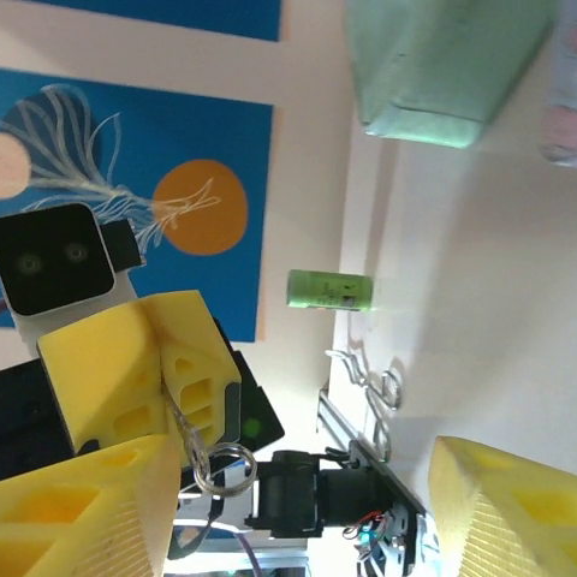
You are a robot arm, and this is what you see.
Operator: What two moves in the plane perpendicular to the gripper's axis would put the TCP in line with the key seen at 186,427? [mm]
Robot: 35 mm to the left, then 27 mm down
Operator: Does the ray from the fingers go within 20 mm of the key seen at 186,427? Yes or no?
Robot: no
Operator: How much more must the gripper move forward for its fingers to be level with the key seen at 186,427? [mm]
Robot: roughly 37 mm
